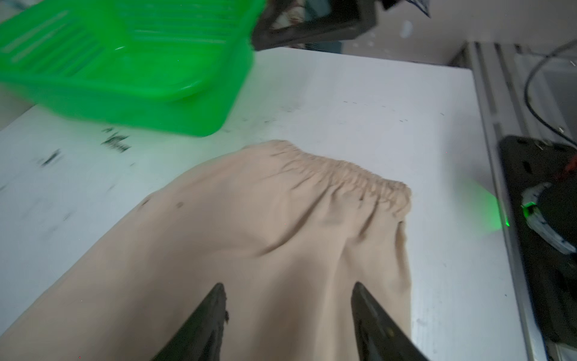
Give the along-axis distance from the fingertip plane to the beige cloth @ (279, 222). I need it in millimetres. 97mm
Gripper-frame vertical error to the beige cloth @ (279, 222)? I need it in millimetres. 39mm down
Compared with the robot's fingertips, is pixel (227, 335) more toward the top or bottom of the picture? bottom
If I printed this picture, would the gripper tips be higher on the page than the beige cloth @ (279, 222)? no
